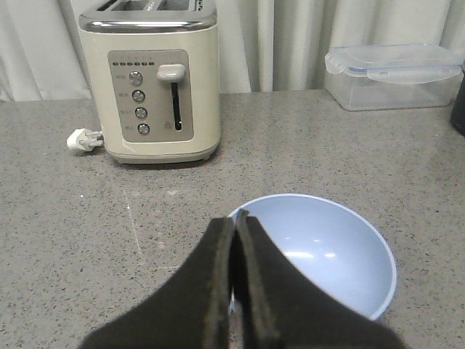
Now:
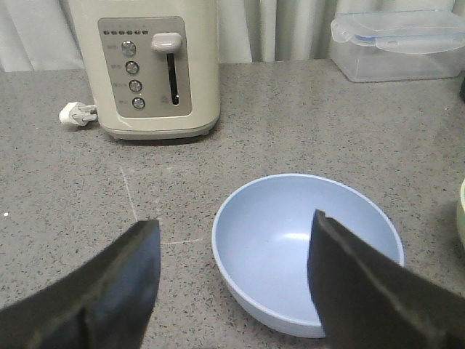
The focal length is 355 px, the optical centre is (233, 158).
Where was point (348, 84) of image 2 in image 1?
[343, 112]
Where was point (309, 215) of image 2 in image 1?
[307, 234]
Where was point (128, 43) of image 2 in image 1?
[135, 73]
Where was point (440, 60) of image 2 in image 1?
[430, 90]
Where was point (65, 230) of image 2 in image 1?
[70, 249]
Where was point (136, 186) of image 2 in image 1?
[139, 208]
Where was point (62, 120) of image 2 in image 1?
[69, 145]
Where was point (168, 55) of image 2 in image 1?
[172, 84]
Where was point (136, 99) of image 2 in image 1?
[141, 125]
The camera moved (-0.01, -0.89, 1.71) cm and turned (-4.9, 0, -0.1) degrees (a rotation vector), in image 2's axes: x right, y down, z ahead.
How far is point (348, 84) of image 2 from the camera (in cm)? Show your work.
Match in image 1: (343, 112)
Lens distortion: small
Corrected for the turn = (343, 112) rotated by (4.9, 0, 0.1) degrees = (345, 81)
Disparity in x = 345 - 348 = -3 px, too small to triangulate
Estimated depth ≈ 57.5 cm
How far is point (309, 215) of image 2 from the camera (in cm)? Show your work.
Match in image 1: (307, 234)
Lens distortion: small
Corrected for the turn = (307, 234) rotated by (4.9, 0, 0.1) degrees = (306, 203)
Disparity in y = 203 - 215 = -12 px
Pixels from centre = 203 - 158 = 45 px
Depth = (focal length · move down - pixels from centre · move ahead) / disparity = (355 · (-0.89) - 45 · 1.71) / (-12) = (-315.95 - 76.95) / (-12) = -392.9 / (-12) = 32.7 cm
